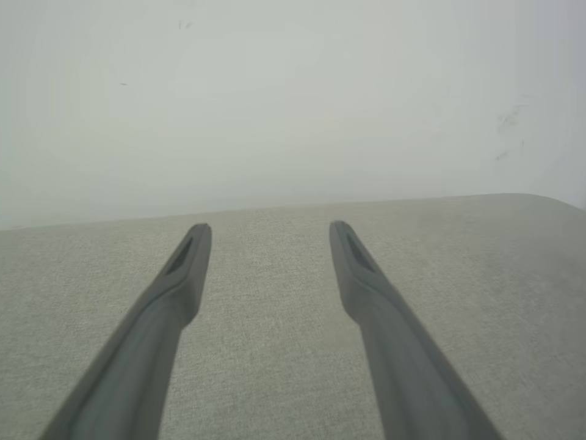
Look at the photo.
<question>i need the depth for the spot at pixel (x=72, y=245)
a. 112.8 cm b. 63.1 cm c. 35.3 cm</question>
<answer>c. 35.3 cm</answer>
<question>the depth at the spot at pixel (x=193, y=16)?
a. 167.4 cm b. 87.5 cm c. 45.7 cm d. 320.4 cm</question>
<answer>c. 45.7 cm</answer>
<question>Between the spot at pixel (x=193, y=16) and the spot at pixel (x=144, y=203), what's the distance?
a. 35.0 cm b. 76.5 cm</question>
<answer>a. 35.0 cm</answer>
<question>farther from camera: the spot at pixel (x=144, y=203) or the spot at pixel (x=295, y=258)?
a. the spot at pixel (x=295, y=258) b. the spot at pixel (x=144, y=203)</question>
<answer>b. the spot at pixel (x=144, y=203)</answer>
